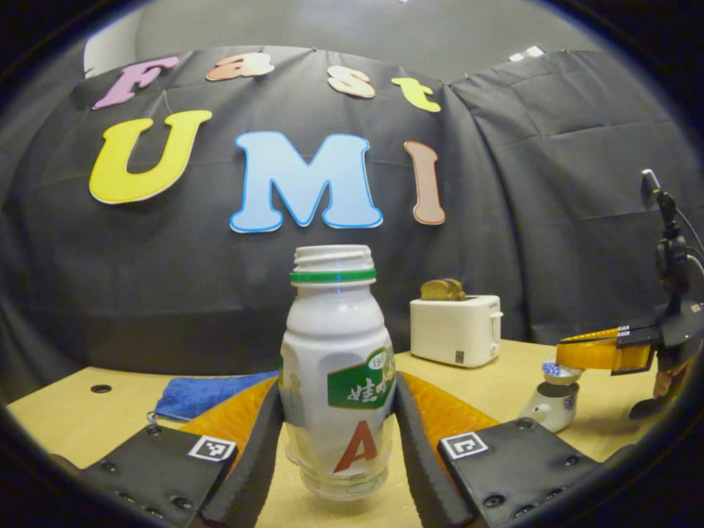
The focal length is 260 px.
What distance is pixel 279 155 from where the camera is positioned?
593 mm

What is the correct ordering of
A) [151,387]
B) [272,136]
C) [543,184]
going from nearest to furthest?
[151,387] → [272,136] → [543,184]

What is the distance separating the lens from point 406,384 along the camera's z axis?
0.385 feet

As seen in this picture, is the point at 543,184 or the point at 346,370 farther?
the point at 543,184

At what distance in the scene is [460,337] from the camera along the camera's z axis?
0.55 m

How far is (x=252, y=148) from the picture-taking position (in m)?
0.56

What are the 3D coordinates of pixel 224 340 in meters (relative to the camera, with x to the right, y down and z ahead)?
(-0.289, 0.200, 0.518)

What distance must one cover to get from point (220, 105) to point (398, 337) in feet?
3.06

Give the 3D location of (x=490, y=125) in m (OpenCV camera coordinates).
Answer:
(0.740, -0.828, 1.025)

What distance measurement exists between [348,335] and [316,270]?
0.03 meters

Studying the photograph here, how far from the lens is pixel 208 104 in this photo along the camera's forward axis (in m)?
0.51

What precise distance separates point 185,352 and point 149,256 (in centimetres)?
26.8

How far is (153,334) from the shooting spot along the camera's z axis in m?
0.45

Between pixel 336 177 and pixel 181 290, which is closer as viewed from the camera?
pixel 181 290

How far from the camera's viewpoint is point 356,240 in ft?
2.21

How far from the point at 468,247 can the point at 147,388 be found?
1145 millimetres

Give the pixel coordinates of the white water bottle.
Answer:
[333,372]

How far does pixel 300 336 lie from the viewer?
101mm
